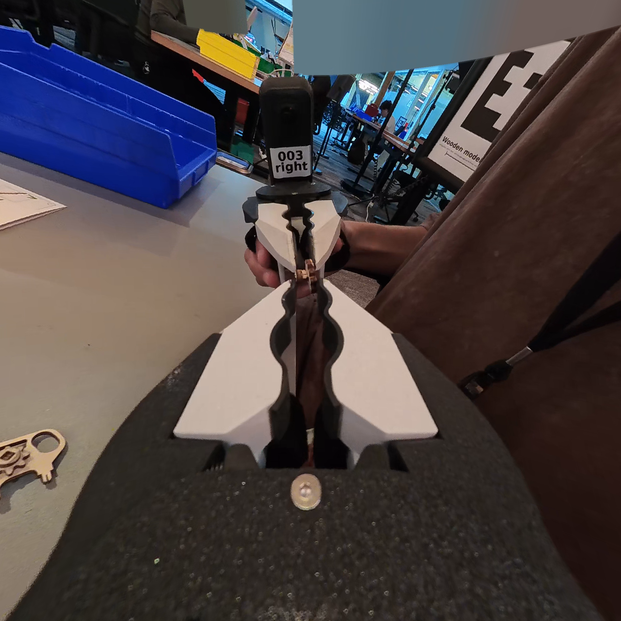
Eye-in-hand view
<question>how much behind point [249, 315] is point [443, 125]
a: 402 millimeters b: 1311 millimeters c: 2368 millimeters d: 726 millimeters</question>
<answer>a</answer>
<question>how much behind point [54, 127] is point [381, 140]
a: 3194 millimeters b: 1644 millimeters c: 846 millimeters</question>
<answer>a</answer>
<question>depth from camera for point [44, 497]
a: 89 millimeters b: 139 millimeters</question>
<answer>b</answer>
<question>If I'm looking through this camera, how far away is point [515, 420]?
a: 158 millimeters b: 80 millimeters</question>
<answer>a</answer>
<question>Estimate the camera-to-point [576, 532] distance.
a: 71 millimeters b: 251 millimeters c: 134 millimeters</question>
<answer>c</answer>
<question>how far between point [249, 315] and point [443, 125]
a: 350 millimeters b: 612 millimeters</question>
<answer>b</answer>
